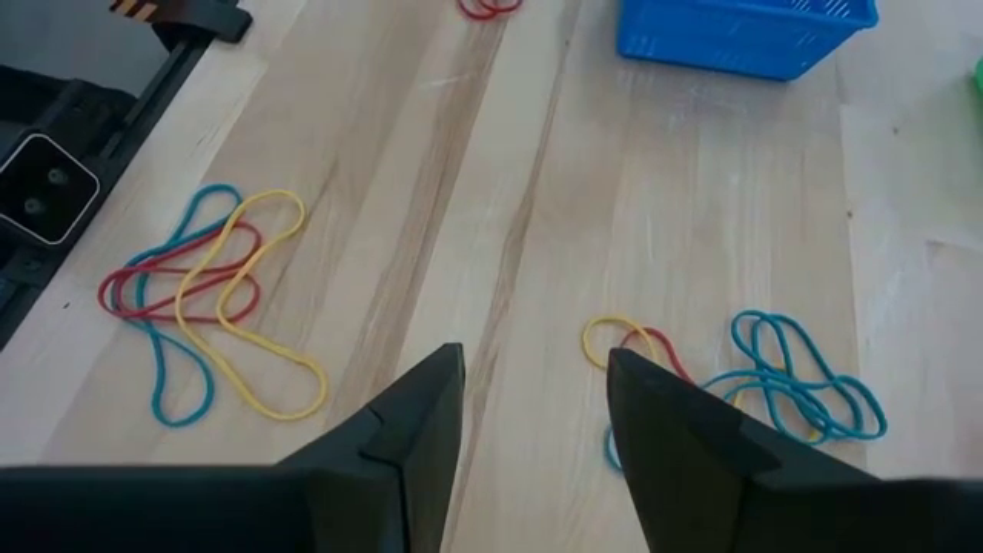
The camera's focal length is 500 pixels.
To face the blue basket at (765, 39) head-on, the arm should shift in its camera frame up.
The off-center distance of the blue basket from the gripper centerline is 15.8cm to the right.
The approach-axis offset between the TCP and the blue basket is 24.3cm.
